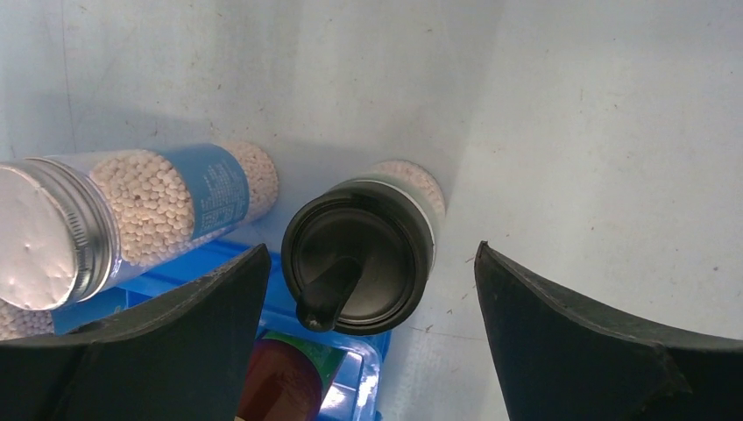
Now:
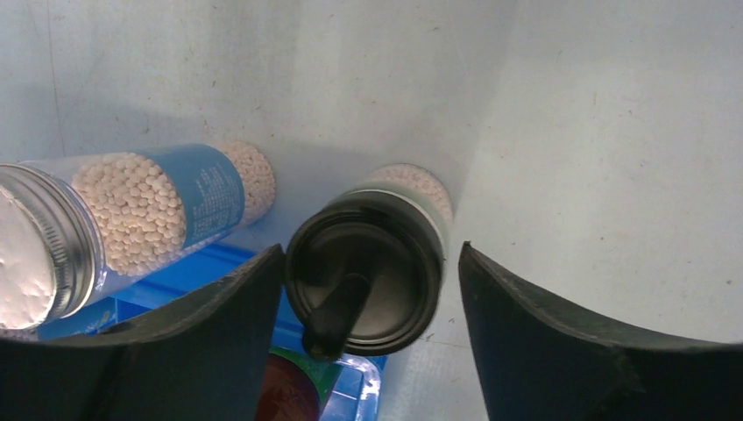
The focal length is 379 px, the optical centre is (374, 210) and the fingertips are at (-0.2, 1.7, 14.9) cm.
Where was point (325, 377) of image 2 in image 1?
[327, 363]
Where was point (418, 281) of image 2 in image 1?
[407, 263]
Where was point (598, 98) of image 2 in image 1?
[585, 94]
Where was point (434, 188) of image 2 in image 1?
[426, 182]
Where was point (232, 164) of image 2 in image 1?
[237, 162]
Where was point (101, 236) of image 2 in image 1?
[116, 227]
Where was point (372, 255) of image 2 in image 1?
[364, 238]
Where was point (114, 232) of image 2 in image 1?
[127, 225]
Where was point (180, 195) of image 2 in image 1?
[188, 188]
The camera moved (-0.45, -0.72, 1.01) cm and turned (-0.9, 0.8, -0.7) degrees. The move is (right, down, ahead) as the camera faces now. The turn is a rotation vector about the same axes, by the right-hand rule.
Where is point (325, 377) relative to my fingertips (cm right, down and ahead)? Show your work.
In image 1: (327, 363)
Lens distortion: small
Without the rotation = (327, 363) rotated by (0.9, -0.8, 0.7) degrees = (320, 356)
Disparity in y = 356 − 377 = -21 px
Pixels from centre = 356 − 210 = 146 px
Depth = (focal length × move down − pixels from centre × move ahead) ÷ disparity = (379 × (-0.72) − 146 × 1.01) ÷ (-21) = (-272.88 − 147.46) ÷ (-21) = -420.34 ÷ (-21) = 20.0 cm
Right of the camera = (x − centre x) × depth ÷ focal length = (325 − 374) × 20.0 ÷ 379 = -2.6 cm
Down from the camera = (y − centre y) × depth ÷ focal length = (377 − 210) × 20.0 ÷ 379 = 8.8 cm
From the fingertips = (right, down, depth) − fingertips = (-2.6, 8.8, 20.0) − (-0.2, 1.7, 14.9) = (-2.4, 7.1, 5.1) cm
Is that point where the fingertips would close? no
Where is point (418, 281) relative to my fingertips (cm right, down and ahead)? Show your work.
In image 1: (407, 263)
Lens distortion: small
Without the rotation = (407, 263) rotated by (0.9, -0.8, 0.7) degrees = (401, 257)
Disparity in y = 257 − 281 = -24 px
Pixels from centre = 257 − 210 = 47 px
Depth = (focal length × move down − pixels from centre × move ahead) ÷ disparity = (379 × (-0.72) − 47 × 1.01) ÷ (-24) = (-272.88 − 47.47) ÷ (-24) = -320.35 ÷ (-24) = 13.3 cm
Right of the camera = (x − centre x) × depth ÷ focal length = (418 − 374) × 13.3 ÷ 379 = 1.5 cm
Down from the camera = (y − centre y) × depth ÷ focal length = (281 − 210) × 13.3 ÷ 379 = 2.5 cm
From the fingertips = (right, down, depth) − fingertips = (1.5, 2.5, 13.3) − (-0.2, 1.7, 14.9) = (1.7, 0.8, -1.6) cm
Is that point where the fingertips would close? yes
